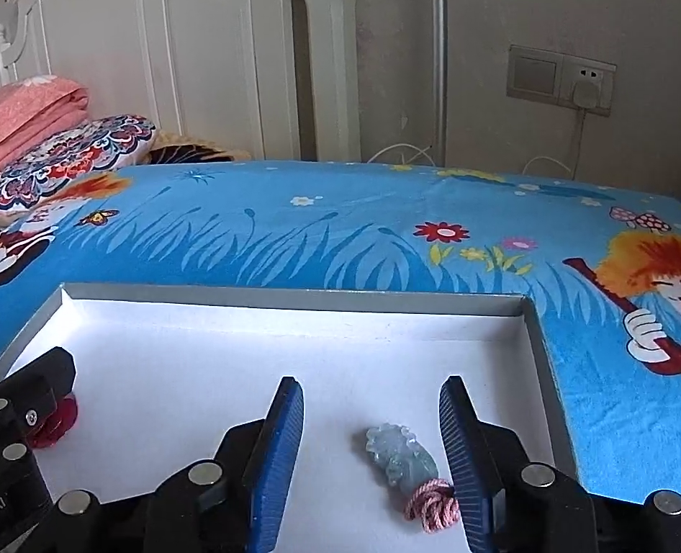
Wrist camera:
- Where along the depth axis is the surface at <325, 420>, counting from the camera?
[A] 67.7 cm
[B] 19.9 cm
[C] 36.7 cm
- B
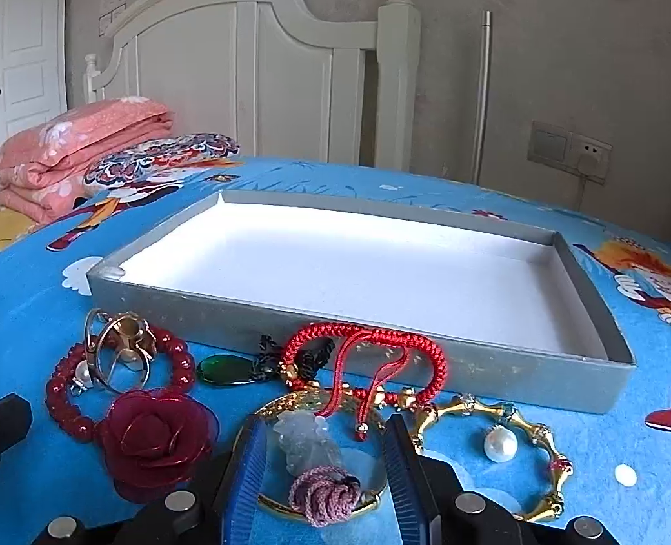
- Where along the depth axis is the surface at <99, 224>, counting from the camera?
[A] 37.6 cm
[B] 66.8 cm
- A
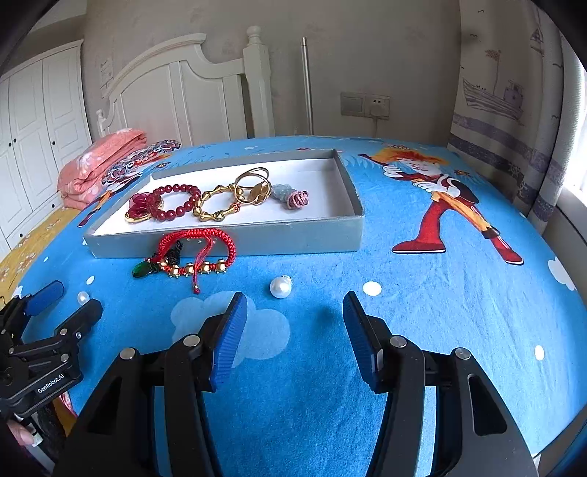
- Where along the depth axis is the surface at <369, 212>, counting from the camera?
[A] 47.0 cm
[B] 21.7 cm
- B
